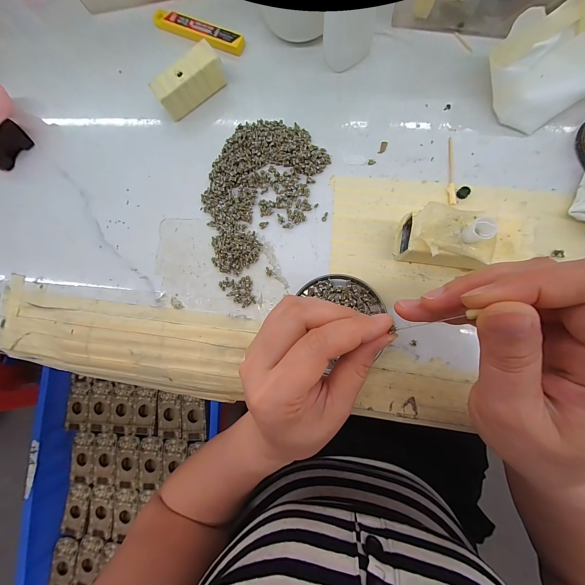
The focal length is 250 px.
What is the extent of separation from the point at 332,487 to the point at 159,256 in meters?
0.30

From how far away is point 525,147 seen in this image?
20.5 cm

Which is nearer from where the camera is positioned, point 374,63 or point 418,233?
point 418,233

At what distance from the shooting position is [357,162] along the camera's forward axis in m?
0.22

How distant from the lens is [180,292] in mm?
231

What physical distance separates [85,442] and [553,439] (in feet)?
2.36

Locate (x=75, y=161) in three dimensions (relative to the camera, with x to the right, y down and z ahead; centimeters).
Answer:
(-22.4, -13.6, 25.6)

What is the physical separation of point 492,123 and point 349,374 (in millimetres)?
243

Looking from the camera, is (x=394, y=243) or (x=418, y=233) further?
(x=394, y=243)

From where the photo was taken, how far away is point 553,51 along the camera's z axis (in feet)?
0.60

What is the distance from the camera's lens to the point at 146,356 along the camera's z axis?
0.725 feet

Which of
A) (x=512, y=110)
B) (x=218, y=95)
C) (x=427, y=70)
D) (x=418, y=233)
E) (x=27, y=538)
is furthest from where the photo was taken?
(x=27, y=538)

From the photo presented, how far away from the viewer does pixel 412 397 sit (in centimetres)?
19.7

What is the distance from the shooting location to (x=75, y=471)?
20.11 inches

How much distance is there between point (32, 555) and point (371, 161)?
0.88 m

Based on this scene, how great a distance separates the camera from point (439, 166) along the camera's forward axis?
21.1 cm

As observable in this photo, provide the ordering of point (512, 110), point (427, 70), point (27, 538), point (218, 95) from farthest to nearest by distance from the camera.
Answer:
point (27, 538) → point (218, 95) → point (427, 70) → point (512, 110)

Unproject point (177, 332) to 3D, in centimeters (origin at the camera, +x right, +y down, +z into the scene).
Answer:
(-10.3, 3.6, 22.1)

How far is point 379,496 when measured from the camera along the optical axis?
0.838 feet

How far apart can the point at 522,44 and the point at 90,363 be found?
42.7 centimetres

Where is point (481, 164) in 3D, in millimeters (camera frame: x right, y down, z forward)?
(158, -107, 207)

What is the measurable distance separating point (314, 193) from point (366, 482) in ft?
1.00

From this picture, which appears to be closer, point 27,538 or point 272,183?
point 272,183
